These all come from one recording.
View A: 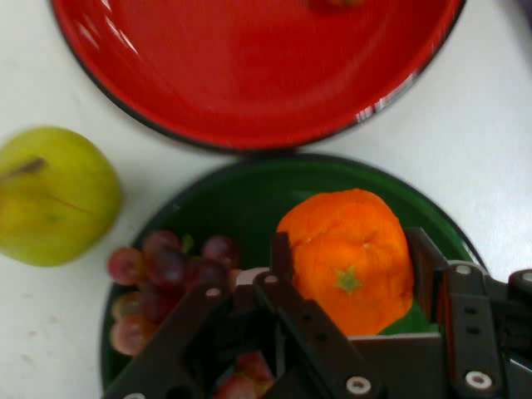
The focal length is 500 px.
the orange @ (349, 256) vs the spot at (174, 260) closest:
orange @ (349, 256)
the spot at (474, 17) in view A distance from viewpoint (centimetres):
30
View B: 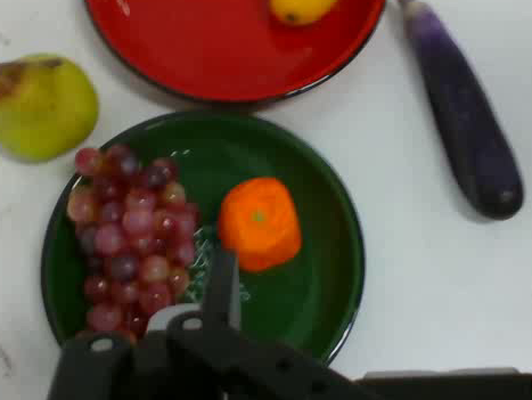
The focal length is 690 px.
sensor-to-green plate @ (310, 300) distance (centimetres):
49
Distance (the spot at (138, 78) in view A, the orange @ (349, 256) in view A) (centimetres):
19
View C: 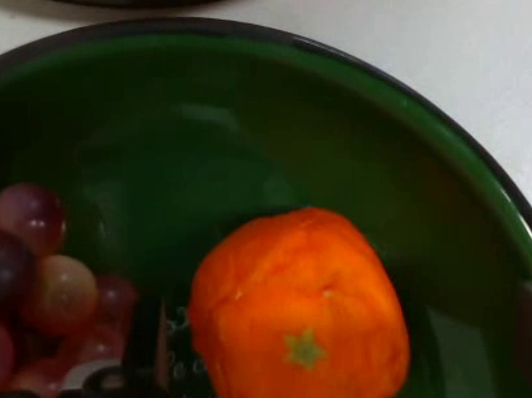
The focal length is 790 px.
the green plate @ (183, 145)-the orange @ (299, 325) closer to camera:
orange
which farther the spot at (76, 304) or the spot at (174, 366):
spot at (174, 366)
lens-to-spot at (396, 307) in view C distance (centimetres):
20
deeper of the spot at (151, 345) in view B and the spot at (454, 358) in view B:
spot at (454, 358) in view B
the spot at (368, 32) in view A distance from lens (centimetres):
30
